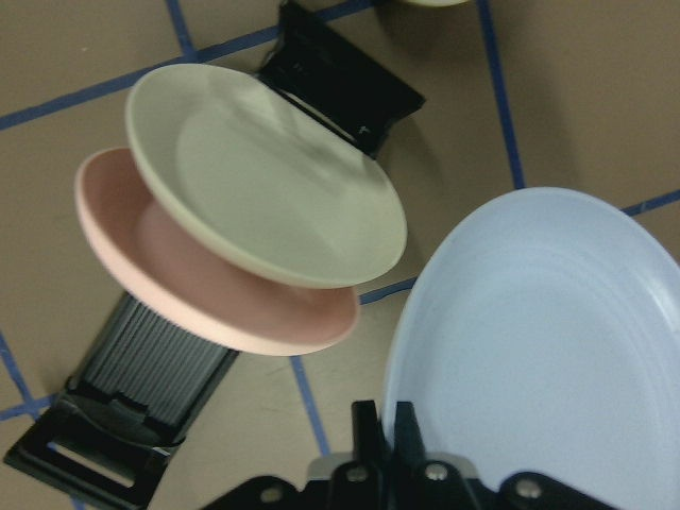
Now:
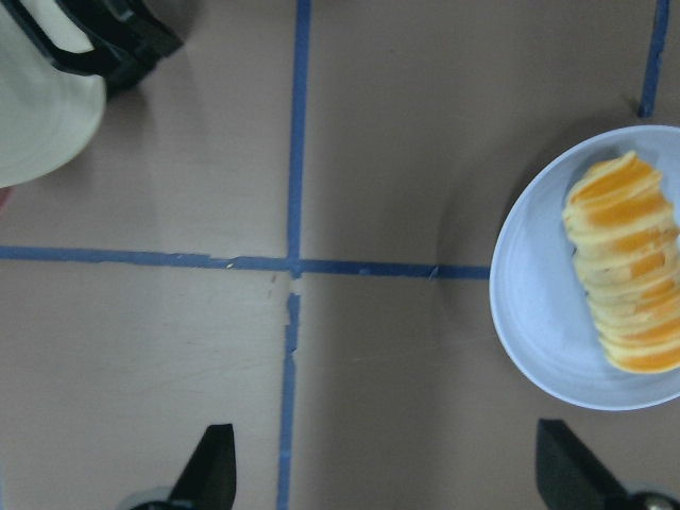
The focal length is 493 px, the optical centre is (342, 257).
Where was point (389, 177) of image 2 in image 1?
[590, 149]
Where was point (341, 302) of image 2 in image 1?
hidden
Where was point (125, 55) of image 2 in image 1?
[384, 130]
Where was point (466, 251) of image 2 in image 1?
[663, 184]
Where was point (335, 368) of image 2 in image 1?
hidden
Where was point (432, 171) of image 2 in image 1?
[621, 132]
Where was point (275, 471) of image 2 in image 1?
hidden
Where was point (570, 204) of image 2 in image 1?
out of view
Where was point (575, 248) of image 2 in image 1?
out of view
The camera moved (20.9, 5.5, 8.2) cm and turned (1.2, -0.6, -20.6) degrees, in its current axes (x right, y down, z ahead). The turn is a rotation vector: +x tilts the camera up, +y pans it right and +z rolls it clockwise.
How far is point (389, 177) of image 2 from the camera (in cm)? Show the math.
Match in image 1: (590, 149)
Lens distortion: small
Without the rotation = (590, 149) rotated by (-1.2, 0.6, 20.6) degrees = (616, 254)
Parallax in x = 616 - 389 = 227 px
Pixels from centre = 616 - 342 = 274 px
Depth = (focal length * move right - pixels from centre * move ahead) / parallax = (493 * 20.9 - 274 * 8.2) / 227 = (10303.7 - 2246.8) / 227 = 8056.9 / 227 = 35.5 cm
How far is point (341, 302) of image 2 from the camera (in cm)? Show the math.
Match in image 1: hidden, so can't triangulate
Estimated depth ~ 37.5 cm
